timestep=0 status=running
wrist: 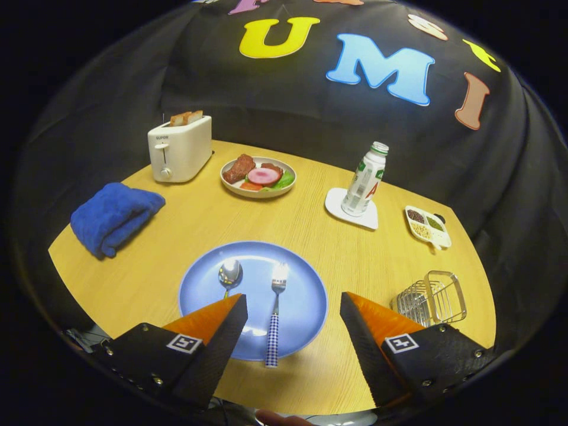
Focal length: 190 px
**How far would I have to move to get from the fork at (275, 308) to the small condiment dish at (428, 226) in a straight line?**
About 48.8 centimetres.

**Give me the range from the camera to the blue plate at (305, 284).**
About 27.3 centimetres.

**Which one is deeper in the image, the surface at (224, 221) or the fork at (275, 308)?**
The surface at (224, 221).

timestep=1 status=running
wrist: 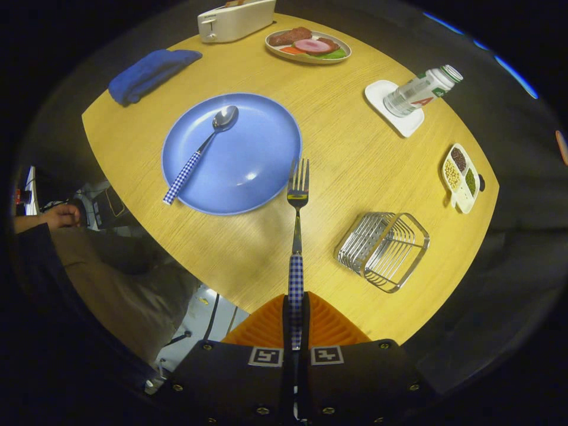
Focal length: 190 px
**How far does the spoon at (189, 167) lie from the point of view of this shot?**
About 23.9 centimetres.

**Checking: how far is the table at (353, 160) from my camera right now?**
About 29.7 centimetres.

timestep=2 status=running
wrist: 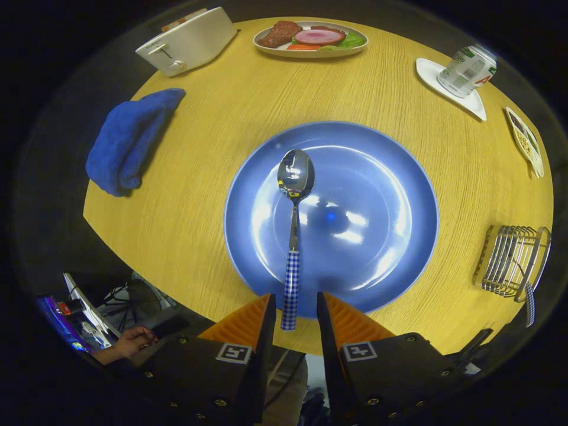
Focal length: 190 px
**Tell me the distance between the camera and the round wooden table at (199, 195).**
About 22.2 centimetres.

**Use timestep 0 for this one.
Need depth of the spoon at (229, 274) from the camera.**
About 26.0 centimetres.

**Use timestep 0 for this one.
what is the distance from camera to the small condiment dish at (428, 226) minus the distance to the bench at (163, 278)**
About 19.6 centimetres.

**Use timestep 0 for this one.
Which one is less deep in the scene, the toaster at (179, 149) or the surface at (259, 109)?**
The toaster at (179, 149).

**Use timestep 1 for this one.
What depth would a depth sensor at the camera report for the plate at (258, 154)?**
About 27.5 centimetres.

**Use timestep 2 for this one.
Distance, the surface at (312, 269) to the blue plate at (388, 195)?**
About 11.5 centimetres.

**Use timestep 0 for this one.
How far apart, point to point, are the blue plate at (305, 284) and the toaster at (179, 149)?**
About 43.9 centimetres.

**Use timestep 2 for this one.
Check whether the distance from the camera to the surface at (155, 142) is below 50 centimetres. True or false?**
True.

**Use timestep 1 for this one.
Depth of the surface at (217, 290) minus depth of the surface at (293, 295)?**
About 14.6 centimetres.

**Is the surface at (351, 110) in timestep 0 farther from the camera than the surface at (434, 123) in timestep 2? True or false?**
True.

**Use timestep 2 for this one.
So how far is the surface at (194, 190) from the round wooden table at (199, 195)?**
About 1.2 centimetres.

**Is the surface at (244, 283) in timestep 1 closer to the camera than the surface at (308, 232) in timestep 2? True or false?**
False.

